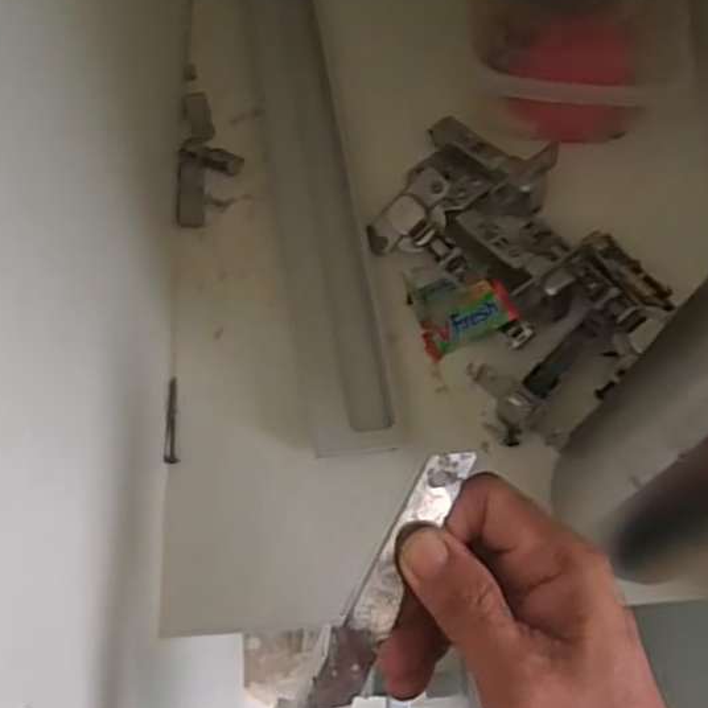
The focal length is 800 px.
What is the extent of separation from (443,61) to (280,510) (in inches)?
12.69

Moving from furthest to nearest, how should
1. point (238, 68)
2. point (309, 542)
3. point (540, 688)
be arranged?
point (238, 68) → point (309, 542) → point (540, 688)

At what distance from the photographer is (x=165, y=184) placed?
0.500m

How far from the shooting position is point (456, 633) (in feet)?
0.880

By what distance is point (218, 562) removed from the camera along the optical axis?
1.376ft

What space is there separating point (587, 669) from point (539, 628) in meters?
0.018

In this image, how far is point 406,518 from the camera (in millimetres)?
278

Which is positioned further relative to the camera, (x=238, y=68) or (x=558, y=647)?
(x=238, y=68)

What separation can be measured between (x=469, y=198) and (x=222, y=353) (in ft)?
0.590

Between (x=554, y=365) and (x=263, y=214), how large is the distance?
0.648ft

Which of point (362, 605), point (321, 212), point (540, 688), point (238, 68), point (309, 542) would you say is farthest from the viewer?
point (238, 68)

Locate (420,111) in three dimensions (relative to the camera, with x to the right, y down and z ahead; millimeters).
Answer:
(45, -165, 532)

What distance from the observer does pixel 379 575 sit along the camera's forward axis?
10.85 inches

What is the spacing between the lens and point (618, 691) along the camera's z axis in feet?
0.838

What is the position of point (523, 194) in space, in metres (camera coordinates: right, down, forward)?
(0.105, -0.099, 0.486)

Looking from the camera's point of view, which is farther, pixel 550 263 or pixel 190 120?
pixel 190 120

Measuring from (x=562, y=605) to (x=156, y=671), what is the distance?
0.212 meters

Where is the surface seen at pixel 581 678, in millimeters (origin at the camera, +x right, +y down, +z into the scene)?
(69, 98, 254)

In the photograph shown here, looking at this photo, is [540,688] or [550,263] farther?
[550,263]

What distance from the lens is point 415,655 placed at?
28.8 cm

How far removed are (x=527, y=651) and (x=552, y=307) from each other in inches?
9.52

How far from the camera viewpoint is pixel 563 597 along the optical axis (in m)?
0.265

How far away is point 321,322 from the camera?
0.473m
